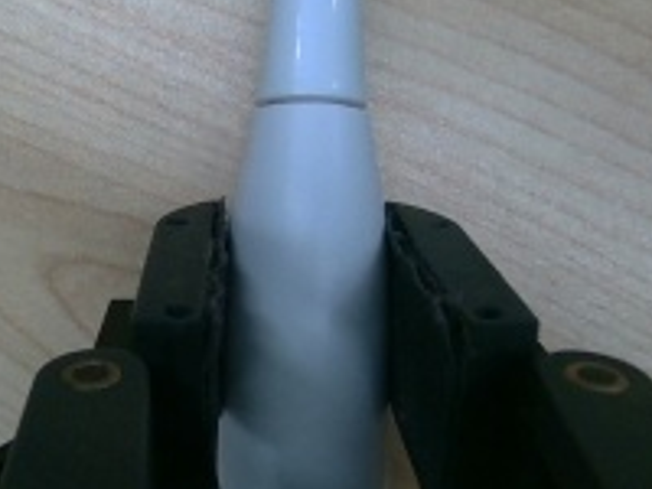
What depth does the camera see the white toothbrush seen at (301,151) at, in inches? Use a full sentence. The distance from the camera to the white toothbrush seen at (301,151) is 3.4 in.
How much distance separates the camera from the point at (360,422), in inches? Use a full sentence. The point at (360,422) appears at a camera distance of 3.4 in.
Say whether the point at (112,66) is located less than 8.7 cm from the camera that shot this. No
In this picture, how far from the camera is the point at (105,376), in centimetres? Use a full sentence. In camera coordinates, the point at (105,376) has a depth of 6.9 cm.
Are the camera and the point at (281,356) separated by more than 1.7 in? Yes
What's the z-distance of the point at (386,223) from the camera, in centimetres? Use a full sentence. The camera is separated from the point at (386,223) by 9.7 cm.
